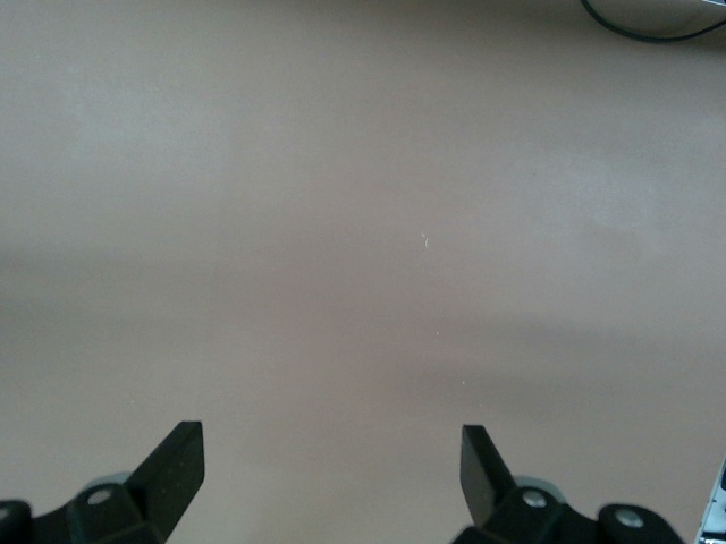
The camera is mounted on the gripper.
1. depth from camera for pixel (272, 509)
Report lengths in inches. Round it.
Roughly 24 inches.
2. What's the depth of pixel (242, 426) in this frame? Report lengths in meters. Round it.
Pixel (242, 426) sits about 0.59 meters away.
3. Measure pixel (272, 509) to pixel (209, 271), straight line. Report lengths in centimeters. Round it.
Roughly 35 centimeters in a straight line.
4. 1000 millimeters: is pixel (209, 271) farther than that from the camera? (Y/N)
N
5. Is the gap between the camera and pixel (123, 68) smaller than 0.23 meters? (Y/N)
N
